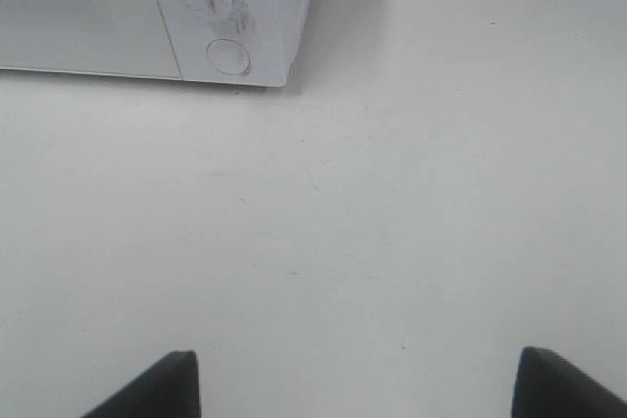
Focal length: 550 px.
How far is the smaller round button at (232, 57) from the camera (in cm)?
47.0
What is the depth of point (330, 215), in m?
0.437
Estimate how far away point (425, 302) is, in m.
0.395
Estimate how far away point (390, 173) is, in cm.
45.9
